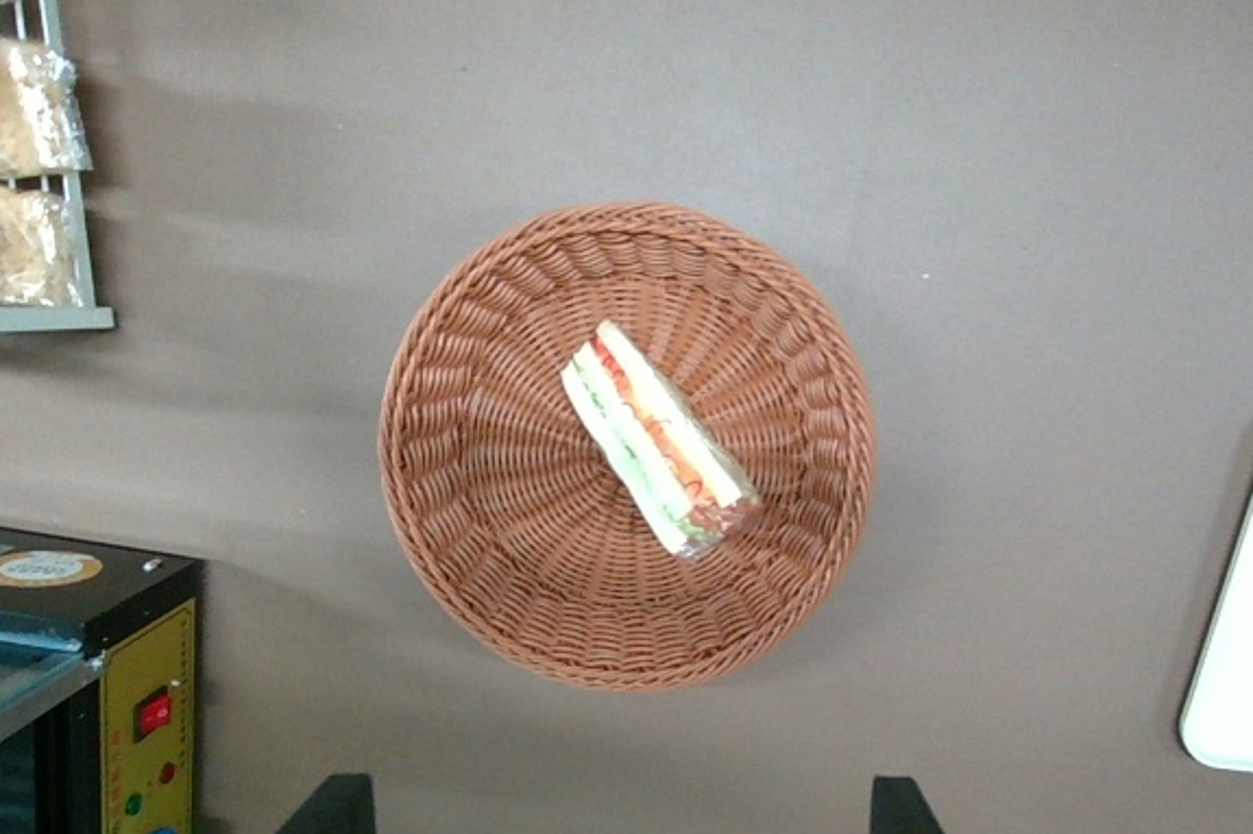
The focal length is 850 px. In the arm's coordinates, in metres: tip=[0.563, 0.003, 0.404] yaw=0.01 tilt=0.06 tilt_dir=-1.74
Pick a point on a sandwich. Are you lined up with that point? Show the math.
Sandwich: pixel (659, 440)
Spot straight below the gripper: (671, 497)
Offset right in the picture ≈ -0.007 m
Offset up in the picture ≈ 0.027 m
Picture right, in the arm's axes = (cos(yaw), sin(yaw)) = (cos(0.01), sin(0.01)) = (1.000, 0.010)
Picture up, in the arm's axes = (-sin(yaw), cos(yaw)) = (-0.010, 1.000)
Move = offset right × picture right + offset up × picture up = -0.007 × (1.000, 0.010) + 0.027 × (-0.010, 1.000) = (-0.007, 0.027) m
Target = tip + move = (0.563, 0.003) + (-0.007, 0.027) = (0.556, 0.030) m
Length of the move = √((-0.007)² + 0.027²) = 0.028 m
Lined up (within 0.02 m)? 0.028 ≥ 0.02, so no
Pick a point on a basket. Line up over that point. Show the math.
Basket: pixel (502, 530)
Spot straight below the gripper: (671, 497)
Offset right in the picture ≈ -0.114 m
Offset up in the picture ≈ -0.043 m
Picture right, in the arm's axes = (cos(yaw), sin(yaw)) = (cos(0.01), sin(0.01)) = (1.000, 0.010)
Picture up, in the arm's axes = (-sin(yaw), cos(yaw)) = (-0.010, 1.000)
Move = offset right × picture right + offset up × picture up = -0.114 × (1.000, 0.010) + (-0.043) × (-0.010, 1.000) = (-0.114, -0.044) m
Target = tip + move = (0.563, 0.003) + (-0.114, -0.044) = (0.449, -0.041) m
Length of the move = √((-0.114)² + (-0.044)²) = 0.122 m
Lined up already (within 0.02 m)? 0.122 ≥ 0.02, so no
